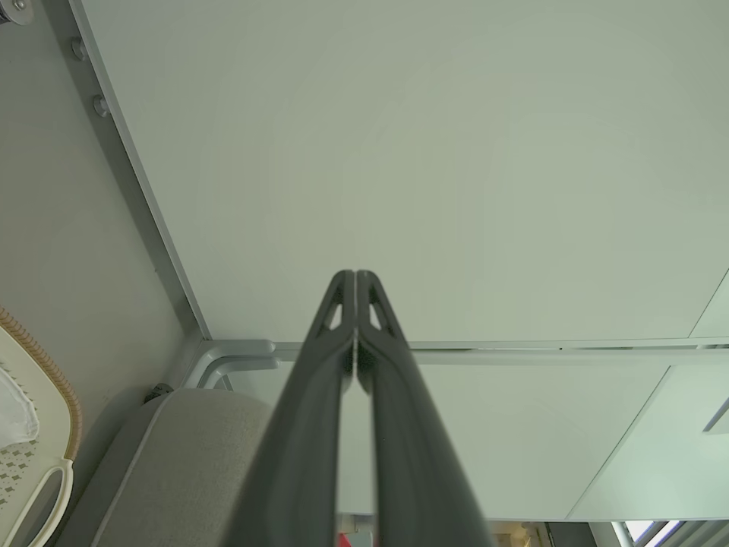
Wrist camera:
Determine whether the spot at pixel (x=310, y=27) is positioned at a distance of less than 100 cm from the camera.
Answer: yep
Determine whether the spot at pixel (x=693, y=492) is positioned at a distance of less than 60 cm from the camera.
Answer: nope
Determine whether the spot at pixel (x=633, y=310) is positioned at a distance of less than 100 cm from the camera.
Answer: yep
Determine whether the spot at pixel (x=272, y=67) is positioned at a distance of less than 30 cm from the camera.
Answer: nope
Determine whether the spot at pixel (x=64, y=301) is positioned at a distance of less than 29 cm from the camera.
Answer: nope
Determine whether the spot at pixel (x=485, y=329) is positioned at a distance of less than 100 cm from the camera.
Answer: yep
